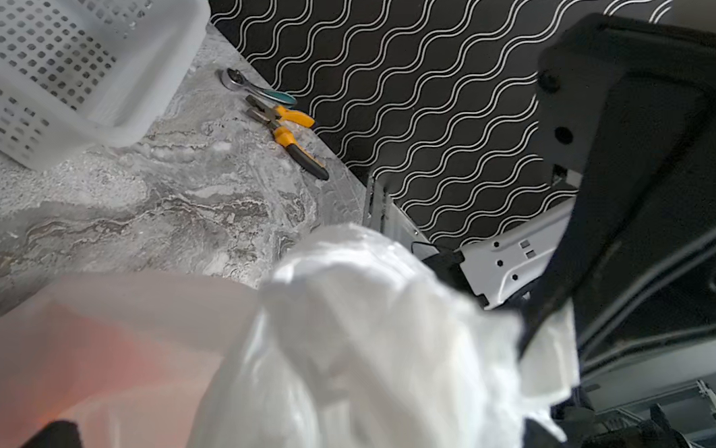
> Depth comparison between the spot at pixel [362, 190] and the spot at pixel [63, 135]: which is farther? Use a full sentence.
Seen from the camera, of the spot at pixel [362, 190] and the spot at pixel [63, 135] the further one is the spot at pixel [362, 190].
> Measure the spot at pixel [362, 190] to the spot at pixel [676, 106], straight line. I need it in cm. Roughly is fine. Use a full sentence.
The straight-line distance between the spot at pixel [362, 190] and the spot at pixel [676, 106] is 65cm.
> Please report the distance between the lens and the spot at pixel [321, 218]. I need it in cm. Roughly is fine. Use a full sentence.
Looking through the camera, the spot at pixel [321, 218] is about 63cm away.
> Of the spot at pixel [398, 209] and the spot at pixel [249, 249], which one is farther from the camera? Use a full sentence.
Checking the spot at pixel [249, 249] against the spot at pixel [398, 209], the farther from the camera turns out to be the spot at pixel [398, 209].
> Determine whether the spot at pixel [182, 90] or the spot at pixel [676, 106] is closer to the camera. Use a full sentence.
The nearer to the camera, of the spot at pixel [182, 90] and the spot at pixel [676, 106], is the spot at pixel [676, 106].
